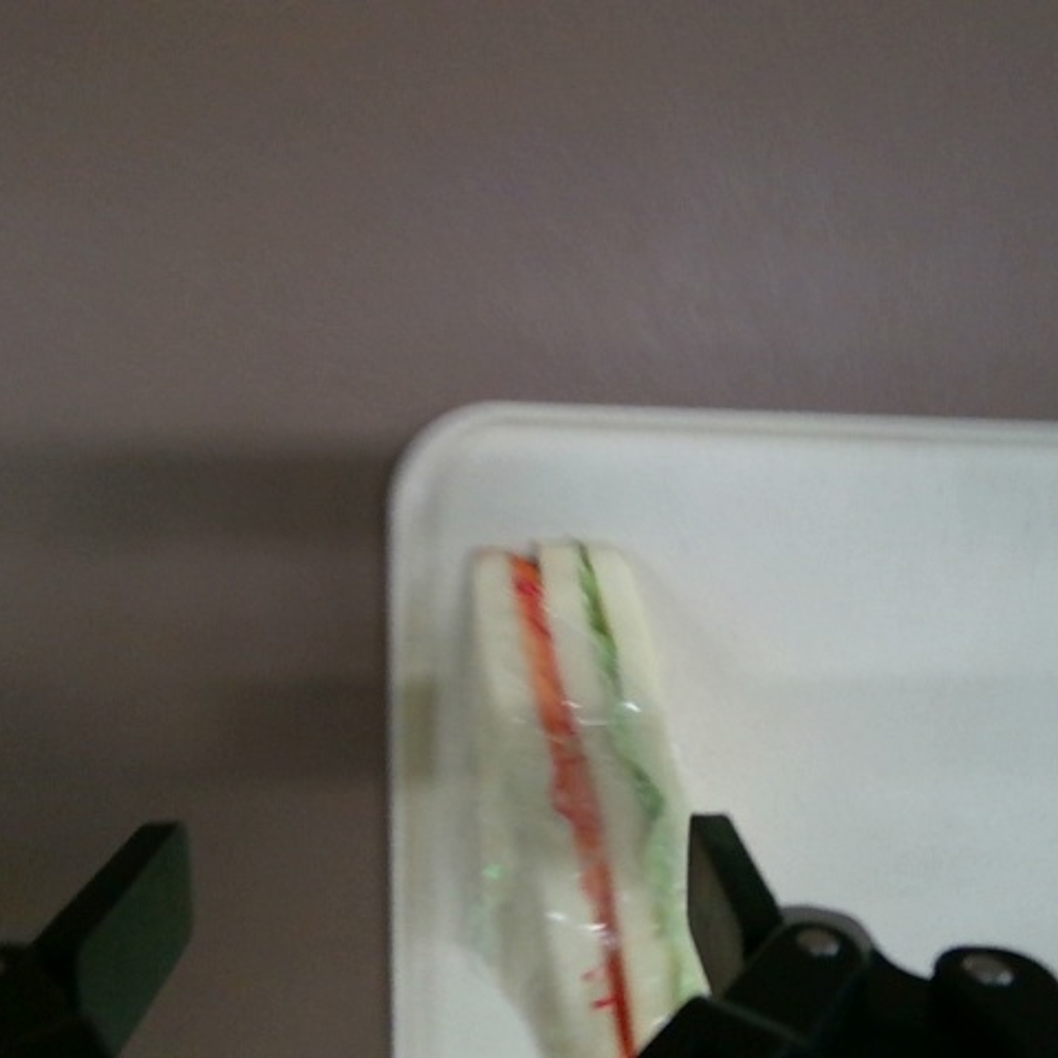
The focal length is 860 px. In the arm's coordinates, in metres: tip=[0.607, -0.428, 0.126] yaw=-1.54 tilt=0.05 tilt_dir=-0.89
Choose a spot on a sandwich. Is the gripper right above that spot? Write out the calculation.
Sandwich: at (576, 772)
Spot straight below the gripper: (505, 678)
Gap right in the picture ≈ 0.019 m
Gap up in the picture ≈ -0.021 m
Picture right, in the arm's axes = (cos(yaw), sin(yaw)) = (cos(-1.54), sin(-1.54)) = (0.031, -1.000)
Picture up, in the arm's axes = (-sin(yaw), cos(yaw)) = (1.000, 0.031)
Move = gap right × picture right + gap up × picture up = 0.019 × (0.031, -1.000) + (-0.021) × (1.000, 0.031) = (-0.020, -0.020) m
Target = tip + move = (0.607, -0.428) + (-0.020, -0.020) = (0.587, -0.448) m
Length of the move = √((-0.020)² + (-0.020)²) = 0.028 m
Lined up (within 0.02 m)? 0.028 ≥ 0.02, so no
